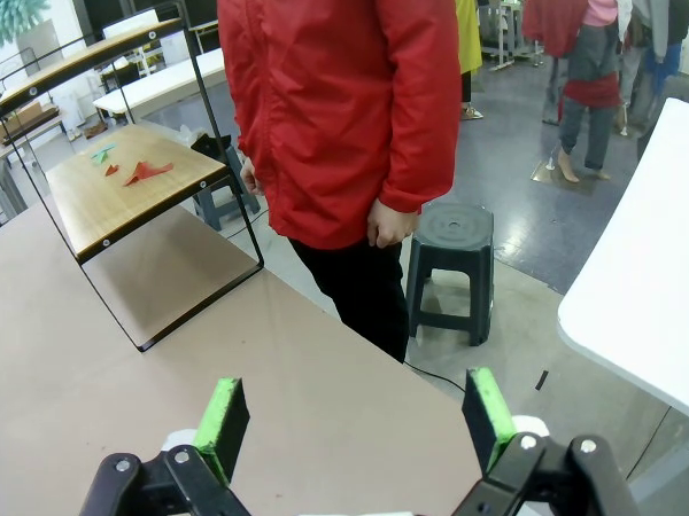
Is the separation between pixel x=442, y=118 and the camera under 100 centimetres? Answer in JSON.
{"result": true}
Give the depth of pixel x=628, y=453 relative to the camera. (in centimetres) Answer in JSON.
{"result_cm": 94.5}
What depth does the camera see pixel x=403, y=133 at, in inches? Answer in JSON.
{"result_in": 20.9}
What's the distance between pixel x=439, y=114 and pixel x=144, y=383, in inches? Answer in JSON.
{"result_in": 19.7}
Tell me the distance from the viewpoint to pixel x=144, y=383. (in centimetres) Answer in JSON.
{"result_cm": 43.7}
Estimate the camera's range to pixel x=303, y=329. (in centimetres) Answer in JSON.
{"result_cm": 47.5}
